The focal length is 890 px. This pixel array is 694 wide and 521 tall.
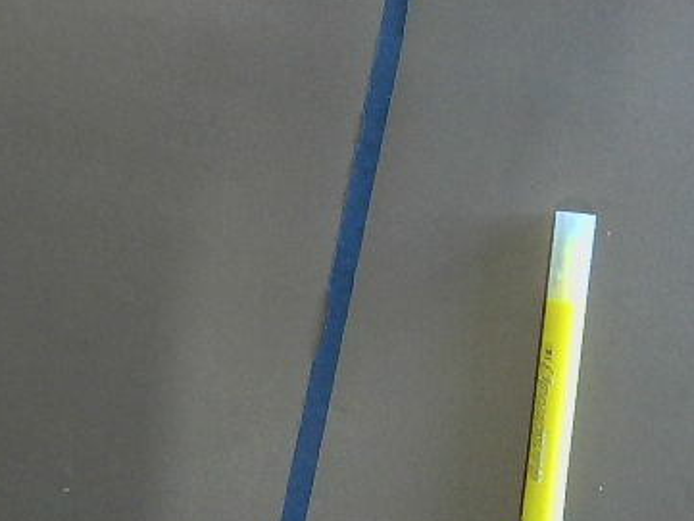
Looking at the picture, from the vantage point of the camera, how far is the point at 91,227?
35.4 cm

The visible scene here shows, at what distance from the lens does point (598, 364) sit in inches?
14.54

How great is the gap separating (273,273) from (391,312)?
1.97 inches

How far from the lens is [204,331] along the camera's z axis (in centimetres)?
36.0

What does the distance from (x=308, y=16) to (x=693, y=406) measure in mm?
223

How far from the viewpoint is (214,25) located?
34.8cm

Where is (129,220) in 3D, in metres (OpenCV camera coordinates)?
(-0.087, -0.016, 0.354)

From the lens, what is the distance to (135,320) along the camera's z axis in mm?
358

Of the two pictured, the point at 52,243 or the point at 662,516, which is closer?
the point at 52,243

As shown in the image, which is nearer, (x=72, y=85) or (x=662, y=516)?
(x=72, y=85)

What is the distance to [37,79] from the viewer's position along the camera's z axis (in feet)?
1.138

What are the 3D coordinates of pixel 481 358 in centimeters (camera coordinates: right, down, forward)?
(5.5, 4.0, 36.7)

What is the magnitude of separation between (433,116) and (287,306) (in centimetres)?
9.7

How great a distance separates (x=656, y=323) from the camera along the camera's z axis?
369 millimetres

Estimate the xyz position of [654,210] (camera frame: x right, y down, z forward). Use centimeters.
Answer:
(12.4, -2.0, 36.4)

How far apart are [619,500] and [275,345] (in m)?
0.155

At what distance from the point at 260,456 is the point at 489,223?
0.435 ft

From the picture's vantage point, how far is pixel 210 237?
1.170 feet

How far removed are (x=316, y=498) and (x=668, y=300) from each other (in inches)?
6.47

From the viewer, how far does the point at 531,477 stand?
369 mm
